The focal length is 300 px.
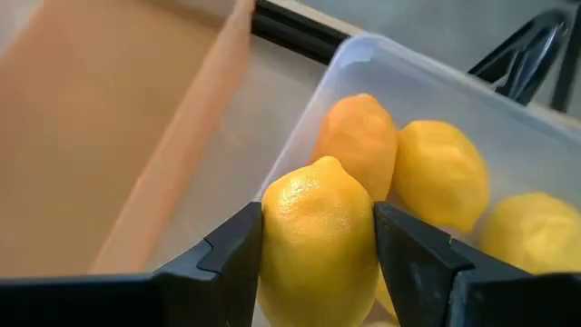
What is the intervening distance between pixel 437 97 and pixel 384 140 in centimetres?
6.3

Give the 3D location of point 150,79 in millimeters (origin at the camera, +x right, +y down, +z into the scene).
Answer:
(-108, -63, 217)

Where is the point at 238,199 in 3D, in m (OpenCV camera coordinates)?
(-0.039, 0.024, 0.200)

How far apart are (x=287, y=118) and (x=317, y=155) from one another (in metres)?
0.057

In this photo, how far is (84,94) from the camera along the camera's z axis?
21.2cm

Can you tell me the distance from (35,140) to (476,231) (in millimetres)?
306

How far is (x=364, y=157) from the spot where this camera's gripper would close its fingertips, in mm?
61

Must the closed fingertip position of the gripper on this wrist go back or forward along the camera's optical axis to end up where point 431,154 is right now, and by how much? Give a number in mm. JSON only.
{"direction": "forward", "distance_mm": 56}

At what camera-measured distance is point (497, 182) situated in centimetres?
20.5

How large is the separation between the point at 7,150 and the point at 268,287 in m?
0.223

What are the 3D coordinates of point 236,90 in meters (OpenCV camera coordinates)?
(-0.044, -0.054, 0.217)

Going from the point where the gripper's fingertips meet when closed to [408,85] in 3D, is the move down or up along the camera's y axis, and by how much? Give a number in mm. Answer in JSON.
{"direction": "up", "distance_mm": 70}

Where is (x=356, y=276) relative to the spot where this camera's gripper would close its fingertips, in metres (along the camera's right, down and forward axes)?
(0.009, 0.017, -0.015)

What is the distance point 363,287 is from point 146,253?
0.152 m

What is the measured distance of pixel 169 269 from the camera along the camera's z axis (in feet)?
0.200

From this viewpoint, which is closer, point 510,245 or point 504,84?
point 510,245

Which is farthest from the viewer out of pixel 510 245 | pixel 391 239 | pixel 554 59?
pixel 554 59

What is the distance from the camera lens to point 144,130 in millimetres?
209

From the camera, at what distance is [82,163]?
0.202m

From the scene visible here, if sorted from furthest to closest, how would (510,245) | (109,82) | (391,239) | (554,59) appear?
(109,82), (554,59), (510,245), (391,239)

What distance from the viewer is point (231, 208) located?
0.652ft

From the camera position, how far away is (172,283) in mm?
40

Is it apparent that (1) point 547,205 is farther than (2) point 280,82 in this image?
No

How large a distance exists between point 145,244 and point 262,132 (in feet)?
0.349

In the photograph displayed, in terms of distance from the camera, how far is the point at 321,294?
0.296 ft

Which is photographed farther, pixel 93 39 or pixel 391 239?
pixel 93 39

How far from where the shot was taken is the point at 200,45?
224mm
